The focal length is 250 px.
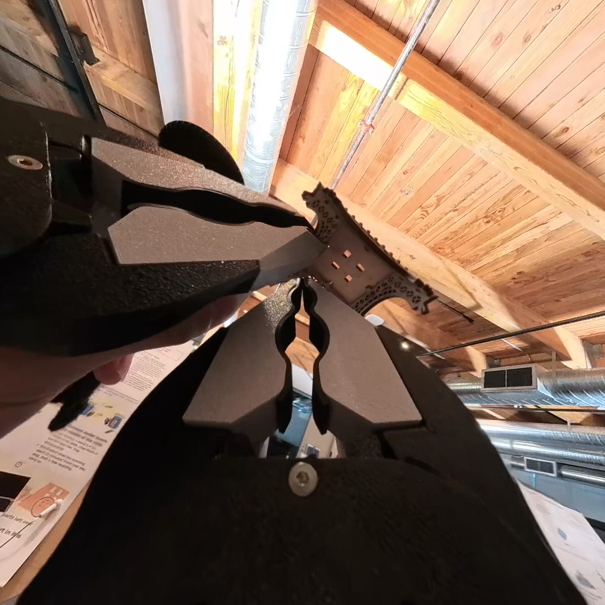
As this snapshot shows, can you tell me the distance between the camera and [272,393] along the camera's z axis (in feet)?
0.232

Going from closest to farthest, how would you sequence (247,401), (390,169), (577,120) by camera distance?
1. (247,401)
2. (577,120)
3. (390,169)

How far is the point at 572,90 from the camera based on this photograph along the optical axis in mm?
1533

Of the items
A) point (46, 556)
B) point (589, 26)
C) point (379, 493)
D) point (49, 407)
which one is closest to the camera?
point (379, 493)

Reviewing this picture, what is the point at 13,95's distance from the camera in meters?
3.310

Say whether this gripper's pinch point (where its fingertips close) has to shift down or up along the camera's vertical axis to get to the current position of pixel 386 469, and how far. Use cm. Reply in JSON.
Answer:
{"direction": "down", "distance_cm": 4.8}

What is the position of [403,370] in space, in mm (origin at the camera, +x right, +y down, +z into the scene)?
(31, 21, 78)

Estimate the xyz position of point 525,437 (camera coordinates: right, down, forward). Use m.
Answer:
(4.272, 2.587, 4.864)

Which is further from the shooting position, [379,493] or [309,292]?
[309,292]

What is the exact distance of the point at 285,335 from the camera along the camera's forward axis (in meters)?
0.103

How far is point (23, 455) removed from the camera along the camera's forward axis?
36.8cm

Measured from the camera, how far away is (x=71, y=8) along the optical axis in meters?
2.230

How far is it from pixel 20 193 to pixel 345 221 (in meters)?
0.114

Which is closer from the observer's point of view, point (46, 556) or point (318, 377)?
point (318, 377)

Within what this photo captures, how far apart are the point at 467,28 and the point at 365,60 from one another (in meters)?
0.631

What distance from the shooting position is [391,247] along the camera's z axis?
8.983 ft

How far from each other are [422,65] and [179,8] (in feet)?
4.857

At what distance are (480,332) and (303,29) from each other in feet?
13.544

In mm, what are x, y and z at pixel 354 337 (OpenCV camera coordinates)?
(18, 12, 90)

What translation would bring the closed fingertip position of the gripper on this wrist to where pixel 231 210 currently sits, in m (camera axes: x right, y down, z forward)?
(-0.030, -0.025, -0.045)

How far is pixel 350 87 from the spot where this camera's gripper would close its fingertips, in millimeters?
2452

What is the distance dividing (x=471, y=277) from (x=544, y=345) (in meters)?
1.178

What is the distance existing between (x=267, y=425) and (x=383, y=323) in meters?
3.989

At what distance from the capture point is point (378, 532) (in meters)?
0.043

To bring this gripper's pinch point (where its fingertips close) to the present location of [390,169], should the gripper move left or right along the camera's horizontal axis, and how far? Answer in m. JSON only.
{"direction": "right", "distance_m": 0.817}

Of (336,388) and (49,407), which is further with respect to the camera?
(49,407)

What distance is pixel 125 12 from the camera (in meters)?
2.112
